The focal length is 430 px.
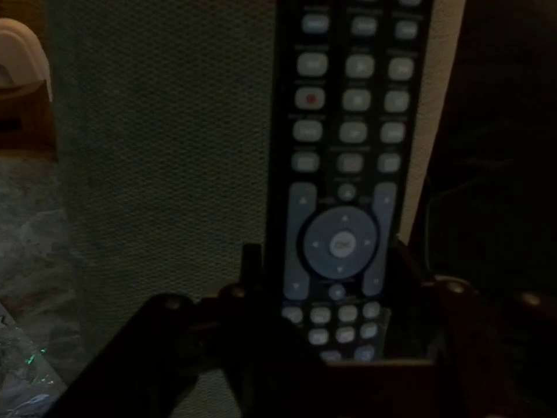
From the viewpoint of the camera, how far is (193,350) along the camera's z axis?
11.3 cm

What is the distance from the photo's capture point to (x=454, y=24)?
24.0cm

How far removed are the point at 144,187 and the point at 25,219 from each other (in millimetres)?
174

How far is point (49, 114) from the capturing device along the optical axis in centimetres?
44.5

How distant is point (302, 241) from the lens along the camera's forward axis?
14.5cm

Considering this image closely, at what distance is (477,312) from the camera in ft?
0.378

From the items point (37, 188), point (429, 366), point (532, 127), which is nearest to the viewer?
point (429, 366)

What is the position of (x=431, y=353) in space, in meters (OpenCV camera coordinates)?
(0.044, 0.041, 0.125)

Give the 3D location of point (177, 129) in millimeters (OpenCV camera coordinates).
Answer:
(-51, -40, 211)

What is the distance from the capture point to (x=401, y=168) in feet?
0.480

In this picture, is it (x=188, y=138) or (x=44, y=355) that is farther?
(x=44, y=355)

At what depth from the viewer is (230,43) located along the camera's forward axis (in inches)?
7.76

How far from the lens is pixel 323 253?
0.482 ft

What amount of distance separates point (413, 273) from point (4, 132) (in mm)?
438

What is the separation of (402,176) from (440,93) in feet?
0.471

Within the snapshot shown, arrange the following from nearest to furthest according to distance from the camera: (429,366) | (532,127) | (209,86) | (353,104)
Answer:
(429,366)
(353,104)
(209,86)
(532,127)

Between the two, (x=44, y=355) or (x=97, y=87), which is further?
(x=44, y=355)

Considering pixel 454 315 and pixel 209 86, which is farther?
pixel 209 86

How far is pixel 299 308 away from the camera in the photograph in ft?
0.499

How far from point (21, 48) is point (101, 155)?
54.0 centimetres

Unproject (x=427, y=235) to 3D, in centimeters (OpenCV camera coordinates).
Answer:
(11.9, 2.2, 35.2)

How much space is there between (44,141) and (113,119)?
272mm

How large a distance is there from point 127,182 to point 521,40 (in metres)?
0.371
